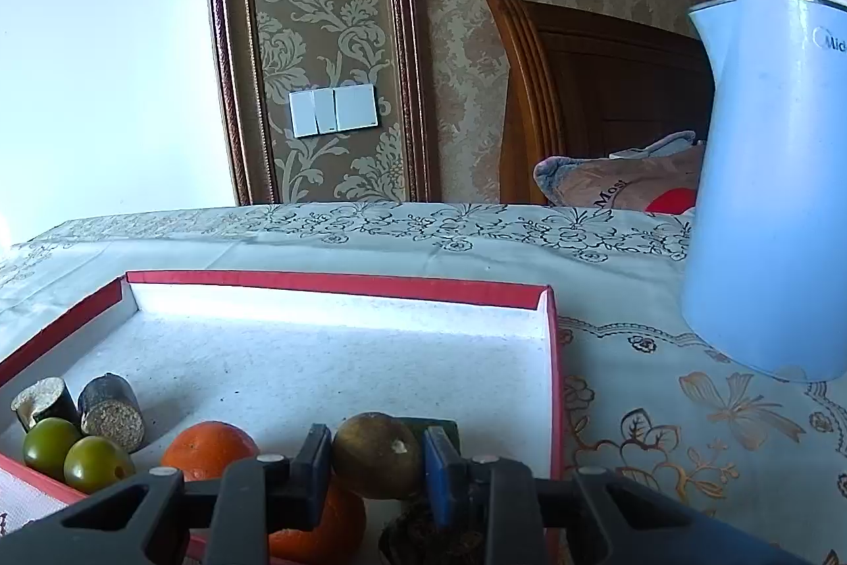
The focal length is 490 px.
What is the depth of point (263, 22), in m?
0.777
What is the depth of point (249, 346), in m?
0.305
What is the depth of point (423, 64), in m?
0.964
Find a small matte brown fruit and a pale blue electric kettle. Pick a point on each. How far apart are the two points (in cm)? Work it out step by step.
Small matte brown fruit: at (377, 458), depth ≈ 13.1 cm
Pale blue electric kettle: at (790, 247), depth ≈ 20.2 cm
Difference across the image ≈ 24.8 cm
Depth difference = 20.2 - 13.1 = 7.1 cm
Distance = sqrt(difference across the image^2 + depth difference^2) = sqrt(24.8^2 + 7.1^2) = 25.8 cm
